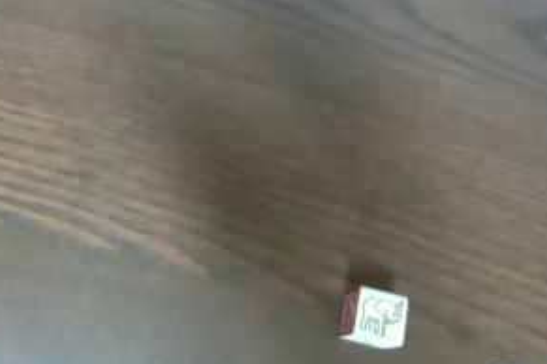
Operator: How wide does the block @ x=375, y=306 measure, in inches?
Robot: 1.4 inches
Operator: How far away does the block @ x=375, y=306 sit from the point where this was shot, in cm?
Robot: 36.3 centimeters
